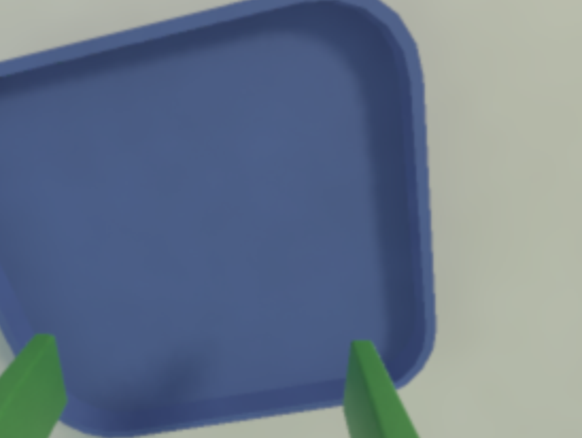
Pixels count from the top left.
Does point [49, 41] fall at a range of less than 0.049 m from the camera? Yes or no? no
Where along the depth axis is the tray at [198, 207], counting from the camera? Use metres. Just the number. 0.128
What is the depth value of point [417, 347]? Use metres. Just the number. 0.144
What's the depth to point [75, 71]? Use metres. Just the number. 0.112
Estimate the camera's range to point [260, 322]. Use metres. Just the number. 0.143
